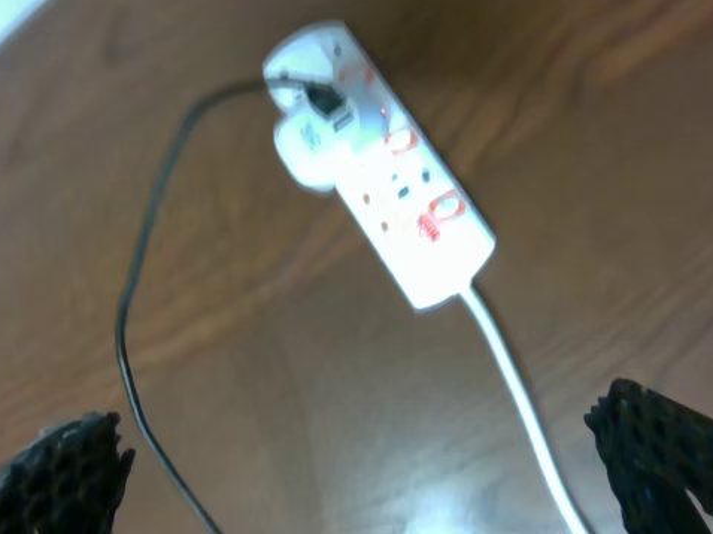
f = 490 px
- Please report the left/right offset of the socket at <381, 161> from the gripper.
[a] left by 2.5 cm
[b] right by 2.5 cm
- [b] right by 2.5 cm
- To center the gripper on the charger at <309, 148>, go left or right?
[a] right
[b] left
- [b] left
- Quick check: fingertips to the socket at <381, 161>, along the approach axis, how far?
[a] 50.6 cm
[b] 12.1 cm
[c] 24.7 cm
- [c] 24.7 cm
- how far forward along the gripper's pointing direction is the charger at <309, 148> relative to the finger tips
[a] 12.7 cm
[b] 22.8 cm
- [b] 22.8 cm
- How far is the charger at <309, 148> from the tool's pointing line, up or down, in the wrist camera image?
- up by 1.2 cm
